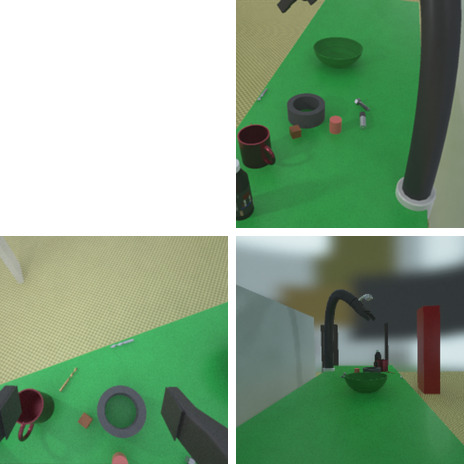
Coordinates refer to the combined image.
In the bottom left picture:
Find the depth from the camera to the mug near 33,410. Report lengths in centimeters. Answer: 43.1 centimeters
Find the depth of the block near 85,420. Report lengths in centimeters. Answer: 40.7 centimeters
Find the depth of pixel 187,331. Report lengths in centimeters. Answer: 51.9 centimeters
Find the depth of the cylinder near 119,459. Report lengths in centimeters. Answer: 37.0 centimeters
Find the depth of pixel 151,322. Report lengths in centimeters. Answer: 133.3 centimeters
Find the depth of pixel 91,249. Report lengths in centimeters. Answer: 161.9 centimeters
